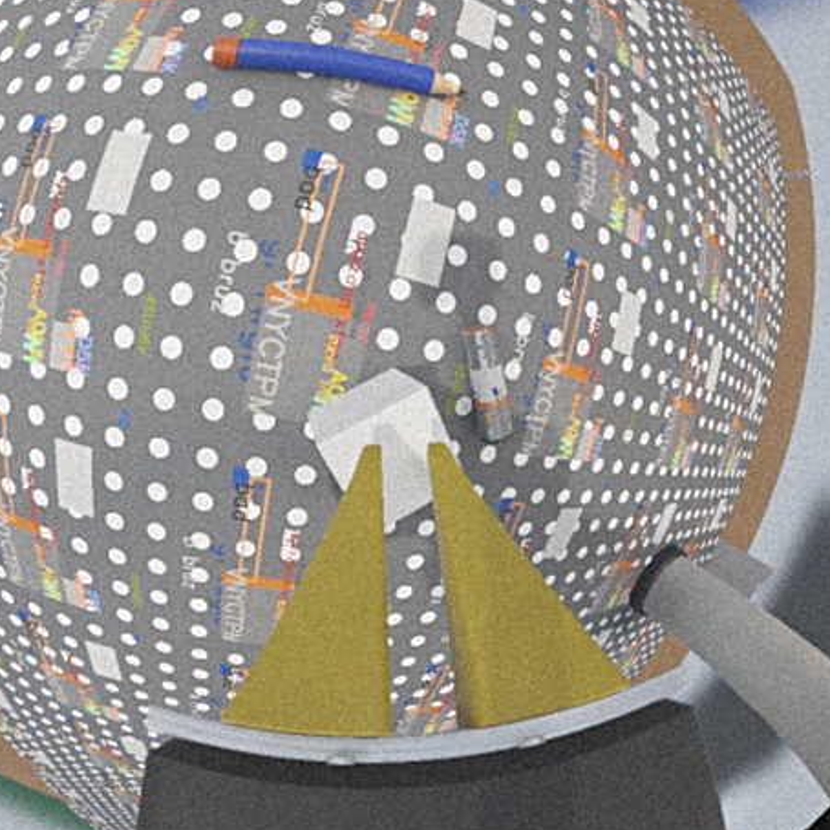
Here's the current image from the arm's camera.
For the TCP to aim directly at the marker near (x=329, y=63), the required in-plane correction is one inch left and six inches up.
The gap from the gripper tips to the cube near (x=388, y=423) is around one inch.
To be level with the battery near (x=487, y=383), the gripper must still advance three inches.
